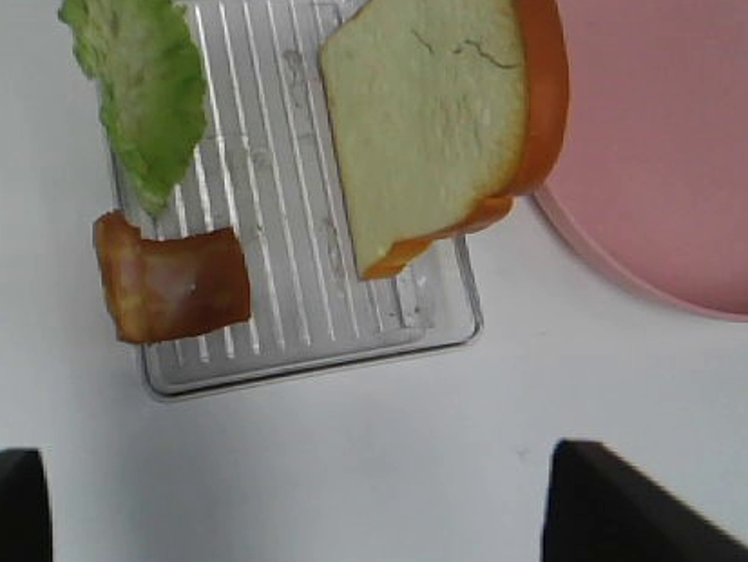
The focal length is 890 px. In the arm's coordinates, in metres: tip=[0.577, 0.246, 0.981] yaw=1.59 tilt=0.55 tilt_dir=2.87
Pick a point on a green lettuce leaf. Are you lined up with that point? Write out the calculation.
Green lettuce leaf: pixel (136, 48)
Going straight down, the gripper lands at: (175, 448)
Gap right in the image ≈ -0.023 m
Gap up in the image ≈ 0.164 m
Image right, in the arm's axes = (cos(yaw), sin(yaw)) = (cos(1.59), sin(1.59)) = (-0.019, 1.000)
Image up, in the arm's axes = (-sin(yaw), cos(yaw)) = (-1.000, -0.019)
Move = gap right × image right + gap up × image up = -0.023 × (-0.019, 1.000) + 0.164 × (-1.000, -0.019) = (-0.164, -0.026) m
New position = tip + move = (0.577, 0.246) + (-0.164, -0.026) = (0.413, 0.220) m
Length of the move = √((-0.164)² + (-0.026)²) = 0.166 m
Lined up (within 0.02 m)? 0.166 ≥ 0.02, so no
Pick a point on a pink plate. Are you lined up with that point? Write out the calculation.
Pink plate: pixel (716, 176)
Going straight down, the gripper lands at: (175, 448)
Gap right in the image ≈ 0.255 m
Gap up in the image ≈ 0.130 m
Image right, in the arm's axes = (cos(yaw), sin(yaw)) = (cos(1.59), sin(1.59)) = (-0.019, 1.000)
Image up, in the arm's axes = (-sin(yaw), cos(yaw)) = (-1.000, -0.019)
Move = gap right × image right + gap up × image up = 0.255 × (-0.019, 1.000) + 0.130 × (-1.000, -0.019) = (-0.135, 0.253) m
New position = tip + move = (0.577, 0.246) + (-0.135, 0.253) = (0.442, 0.499) m
Length of the move = √((-0.135)² + 0.253²) = 0.287 m
Lined up (within 0.02 m)? 0.287 ≥ 0.02, so no
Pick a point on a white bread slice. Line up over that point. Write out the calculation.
White bread slice: pixel (446, 75)
Going straight down, the gripper lands at: (175, 448)
Gap right in the image ≈ 0.085 m
Gap up in the image ≈ 0.131 m
Image right, in the arm's axes = (cos(yaw), sin(yaw)) = (cos(1.59), sin(1.59)) = (-0.019, 1.000)
Image up, in the arm's axes = (-sin(yaw), cos(yaw)) = (-1.000, -0.019)
Move = gap right × image right + gap up × image up = 0.085 × (-0.019, 1.000) + 0.131 × (-1.000, -0.019) = (-0.133, 0.083) m
New position = tip + move = (0.577, 0.246) + (-0.133, 0.083) = (0.444, 0.329) m
Length of the move = √((-0.133)² + 0.083²) = 0.157 m
Lined up to begin with (within 0.02 m)? 0.157 ≥ 0.02, so no
